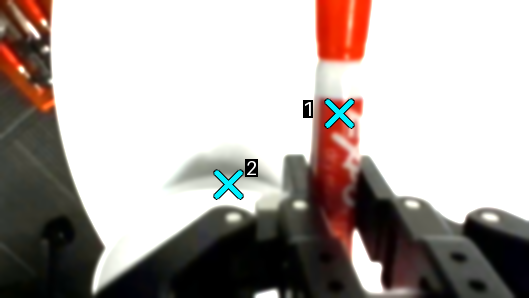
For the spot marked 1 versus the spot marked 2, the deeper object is the spot marked 2.
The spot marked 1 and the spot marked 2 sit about 0.159 m from each other.
